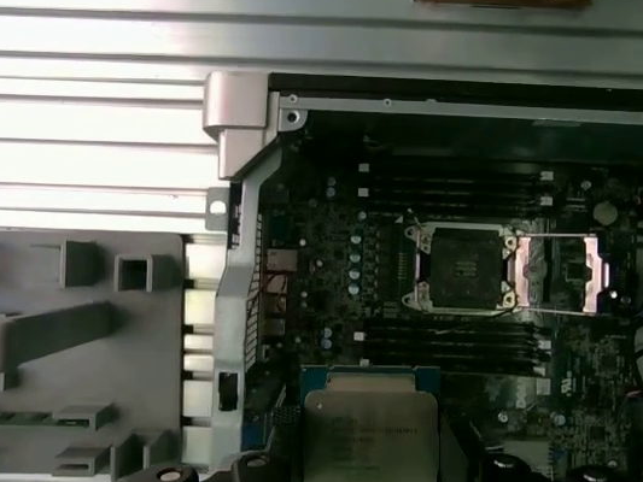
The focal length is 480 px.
### What depth would a depth sensor at the camera report for the spot at pixel x=355, y=438?
[A] 0.016m
[B] 0.071m
[C] 0.150m
[D] 0.033m
C

### Guess how far the cpu at x=368, y=448 is from the lens.
[A] 0.092m
[B] 0.150m
B

### Find the distance between the cpu at x=368, y=448 and the spot at pixel x=153, y=375.
[A] 1.231m
[B] 0.315m
[C] 0.159m
[D] 0.623m
B

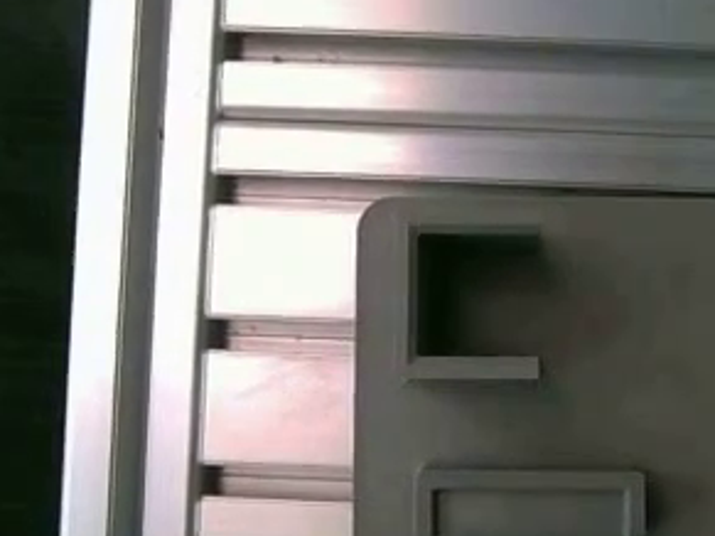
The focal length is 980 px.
### What depth would a depth sensor at the camera report for the spot at pixel x=205, y=249?
[A] 0.278m
[B] 0.173m
A

### Guess how far the spot at pixel x=563, y=178 is from the lens.
[A] 0.264m
[B] 0.040m
[C] 0.075m
[D] 0.140m
A

### Find the distance between the spot at pixel x=576, y=389 and the spot at pixel x=563, y=178.
[A] 0.058m
[B] 0.031m
A

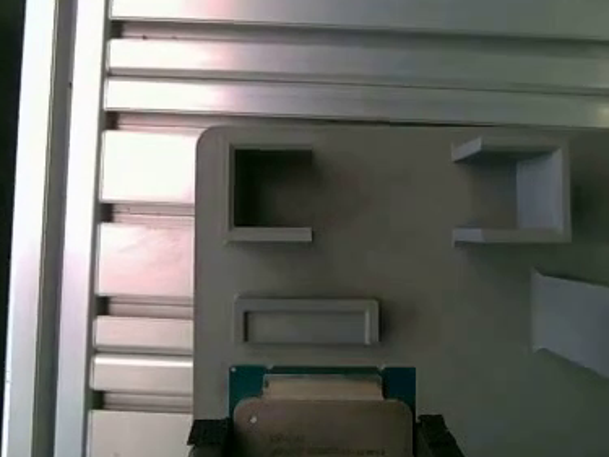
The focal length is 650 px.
### What depth would a depth sensor at the camera report for the grey holder at x=447, y=300?
[A] 0.583m
[B] 0.127m
[C] 0.059m
[D] 0.273m
D

### Guess how far the spot at pixel x=596, y=296 is from the lens.
[A] 1.699m
[B] 0.222m
[C] 0.438m
[D] 0.863m
B

### Find the distance between the spot at pixel x=596, y=296 and the grey holder at x=447, y=300.
[A] 0.106m
[B] 0.173m
[C] 0.064m
[D] 0.285m
C

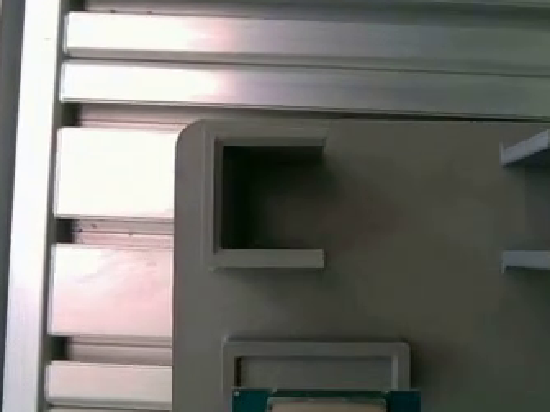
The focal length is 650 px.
### What depth would a depth sensor at the camera report for the spot at pixel x=87, y=394?
[A] 0.312m
[B] 0.219m
[C] 0.446m
B

### Guess how far the spot at pixel x=364, y=203 is from the lens.
[A] 0.305m
[B] 0.213m
B

### Find the distance between the spot at pixel x=364, y=203 and the spot at pixel x=0, y=267.
[A] 0.126m
[B] 0.062m
A

